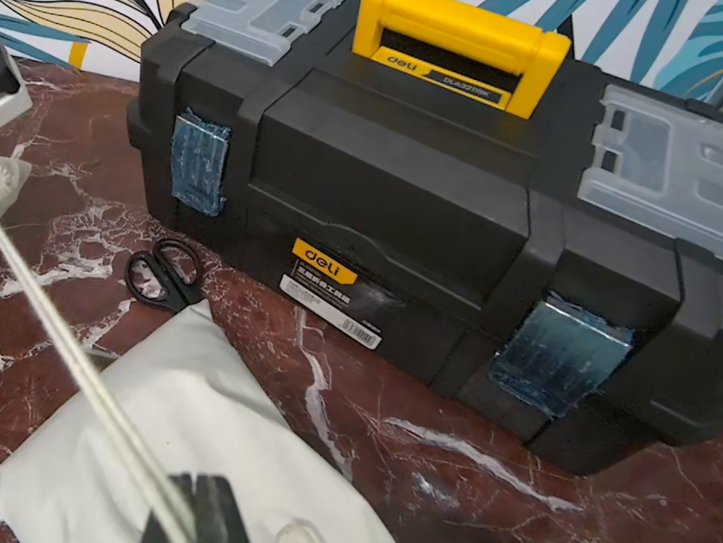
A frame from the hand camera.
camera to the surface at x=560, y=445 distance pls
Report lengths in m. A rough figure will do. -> 0.43 m
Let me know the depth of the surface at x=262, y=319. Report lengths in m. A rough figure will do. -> 0.46 m
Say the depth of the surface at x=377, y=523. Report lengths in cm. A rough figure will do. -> 30 cm
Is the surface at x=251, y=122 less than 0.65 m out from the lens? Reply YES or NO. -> YES
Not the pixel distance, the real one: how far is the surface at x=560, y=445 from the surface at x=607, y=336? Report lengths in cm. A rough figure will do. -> 11 cm
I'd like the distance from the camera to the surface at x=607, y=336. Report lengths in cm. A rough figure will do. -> 35 cm
